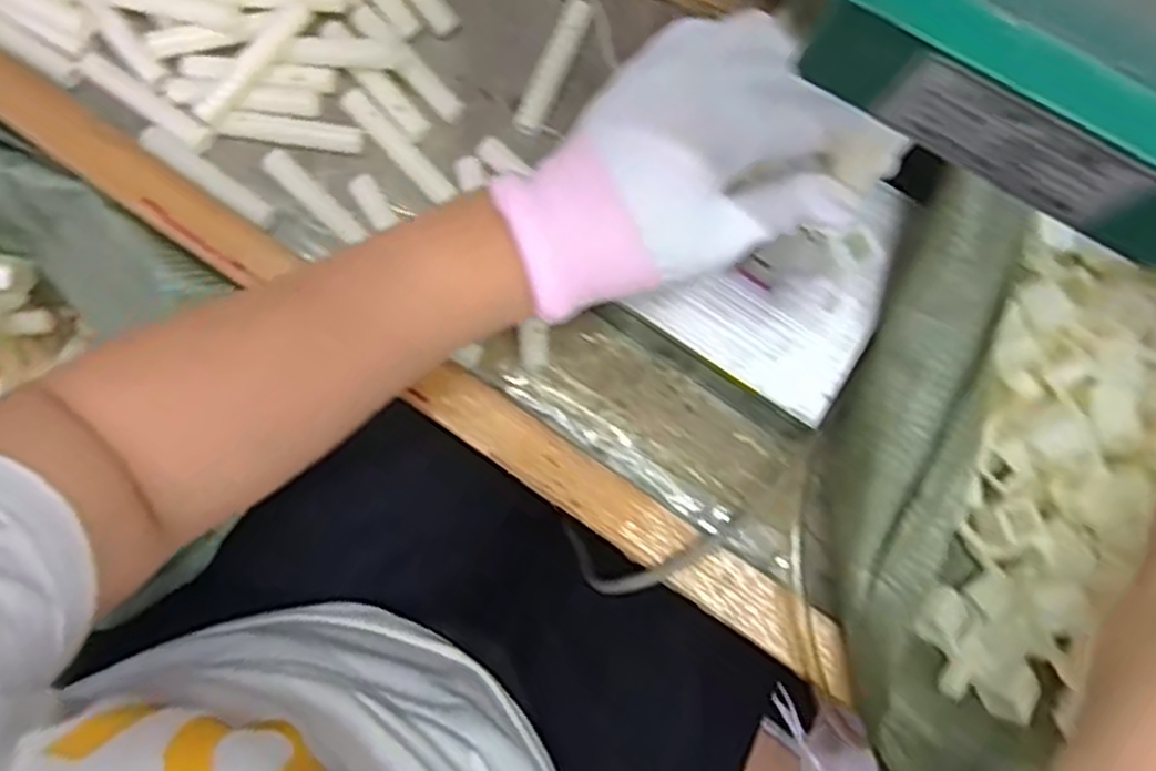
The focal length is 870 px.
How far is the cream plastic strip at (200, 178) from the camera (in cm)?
44.7
